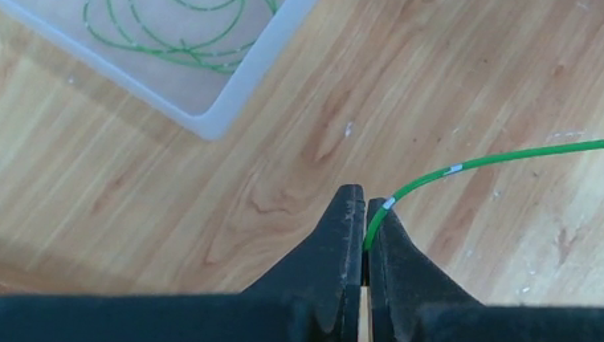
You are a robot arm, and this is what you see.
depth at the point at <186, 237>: 33.4 centimetres
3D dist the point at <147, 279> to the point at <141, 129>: 8.5 centimetres
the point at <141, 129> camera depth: 34.2 centimetres
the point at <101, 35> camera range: 34.6 centimetres
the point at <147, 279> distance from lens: 33.1 centimetres
